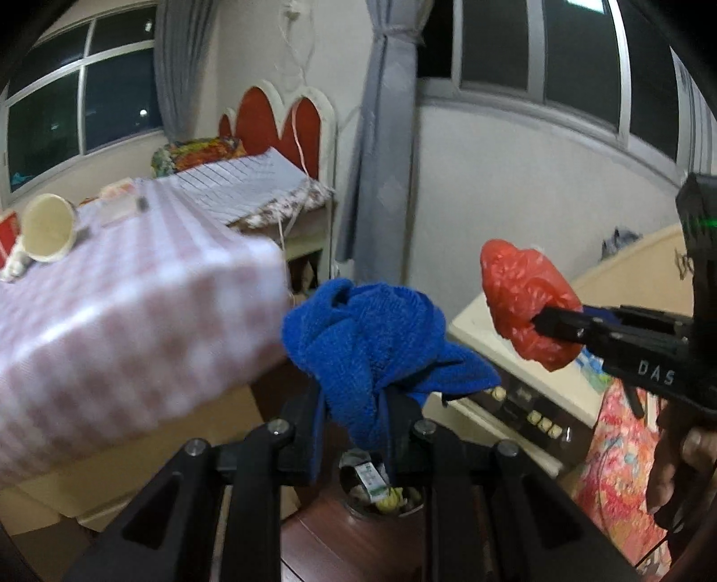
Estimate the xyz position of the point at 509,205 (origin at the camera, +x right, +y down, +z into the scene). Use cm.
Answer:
(46.1, -28.6, 65.1)

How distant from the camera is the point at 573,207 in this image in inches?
20.01

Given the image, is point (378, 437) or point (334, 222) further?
point (334, 222)

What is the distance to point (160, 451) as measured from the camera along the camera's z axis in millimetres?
173

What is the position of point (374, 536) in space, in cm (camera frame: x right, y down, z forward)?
(6.9, 63.7, 54.9)

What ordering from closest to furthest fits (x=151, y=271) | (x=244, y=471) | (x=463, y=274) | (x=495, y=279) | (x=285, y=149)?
(x=244, y=471)
(x=151, y=271)
(x=495, y=279)
(x=463, y=274)
(x=285, y=149)

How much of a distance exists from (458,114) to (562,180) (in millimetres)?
365

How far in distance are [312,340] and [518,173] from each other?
78.6 cm

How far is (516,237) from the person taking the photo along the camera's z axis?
26.53 inches

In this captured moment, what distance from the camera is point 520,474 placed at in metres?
0.051

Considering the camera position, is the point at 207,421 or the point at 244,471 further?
the point at 207,421

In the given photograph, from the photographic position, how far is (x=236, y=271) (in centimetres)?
15.3

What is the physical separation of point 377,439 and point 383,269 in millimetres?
790

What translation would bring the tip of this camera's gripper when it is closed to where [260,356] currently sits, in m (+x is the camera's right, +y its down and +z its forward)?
(-0.063, 0.002, 0.053)

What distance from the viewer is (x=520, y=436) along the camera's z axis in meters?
0.487

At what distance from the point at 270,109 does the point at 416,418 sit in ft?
5.174

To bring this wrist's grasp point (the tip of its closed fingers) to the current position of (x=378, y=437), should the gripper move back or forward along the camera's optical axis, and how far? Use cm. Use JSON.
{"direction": "back", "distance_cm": 3.2}

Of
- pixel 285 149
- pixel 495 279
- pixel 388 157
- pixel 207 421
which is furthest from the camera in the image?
pixel 285 149

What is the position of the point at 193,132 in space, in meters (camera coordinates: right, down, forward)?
(-1.323, -1.461, 1.690)

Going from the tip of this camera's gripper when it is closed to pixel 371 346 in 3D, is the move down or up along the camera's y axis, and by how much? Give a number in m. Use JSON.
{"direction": "up", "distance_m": 0.019}

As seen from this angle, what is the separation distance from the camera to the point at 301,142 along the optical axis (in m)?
1.050

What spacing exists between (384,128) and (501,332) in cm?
71.1

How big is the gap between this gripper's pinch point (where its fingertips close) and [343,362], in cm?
3.6

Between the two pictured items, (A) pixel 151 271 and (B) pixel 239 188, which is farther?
(B) pixel 239 188

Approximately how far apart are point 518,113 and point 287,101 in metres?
1.083

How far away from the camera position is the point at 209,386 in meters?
0.164

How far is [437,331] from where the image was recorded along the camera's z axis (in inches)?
4.28
